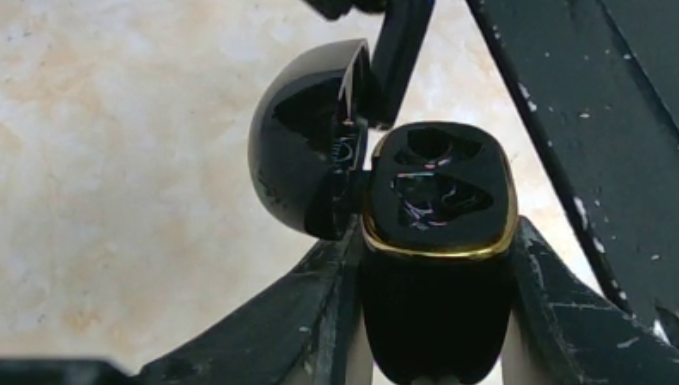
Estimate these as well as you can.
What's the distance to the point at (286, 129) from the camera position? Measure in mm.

106 mm from the camera.

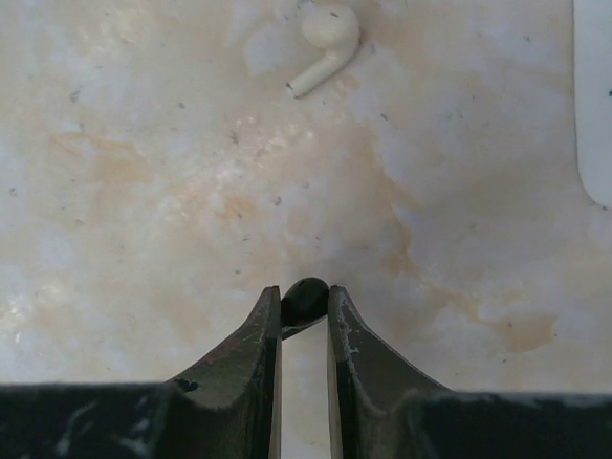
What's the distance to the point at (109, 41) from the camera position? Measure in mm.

162 mm from the camera.

